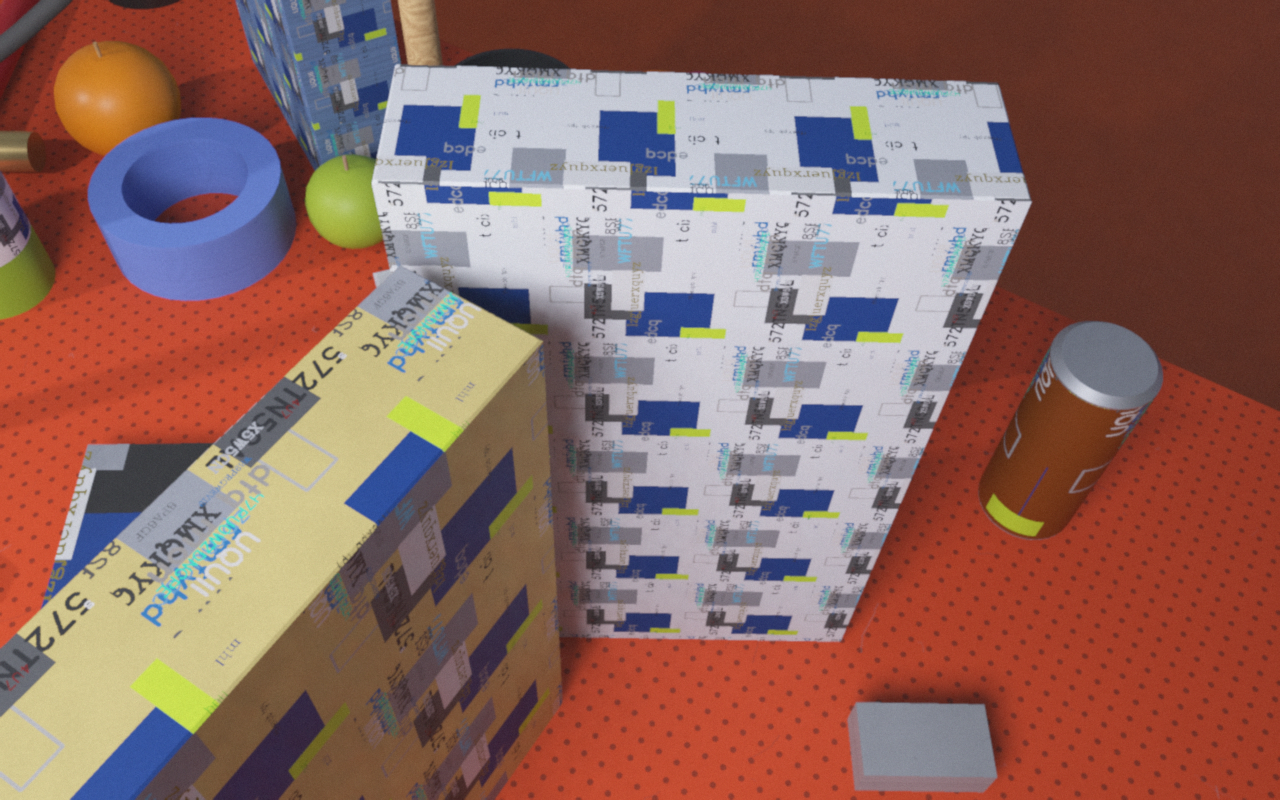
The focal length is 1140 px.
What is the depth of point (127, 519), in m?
0.603
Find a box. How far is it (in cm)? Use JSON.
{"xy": [713, 312], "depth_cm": 37.8}
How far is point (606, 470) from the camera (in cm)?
45.9
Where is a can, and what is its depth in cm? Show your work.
Location: (1068, 427)
Edge pixels: (1021, 400), (1111, 460)
Size in the image = √((1111 - 1021)² + (460 - 400)²) = 108 px
True size ≈ 5.2 cm
Distance = focal length × true size / size in the image = 1140 × 5.2 / 108 = 54.9 cm
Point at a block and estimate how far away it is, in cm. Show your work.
Location: (920, 747)
Edge pixels: (850, 746), (991, 748)
Size in the image = √((991 - 850)² + (748 - 746)²) = 141 px
True size ≈ 6.6 cm
Distance = focal length × true size / size in the image = 1140 × 6.6 / 141 = 53.4 cm
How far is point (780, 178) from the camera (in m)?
0.338
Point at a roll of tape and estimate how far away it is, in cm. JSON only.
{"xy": [179, 175], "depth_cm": 74.9}
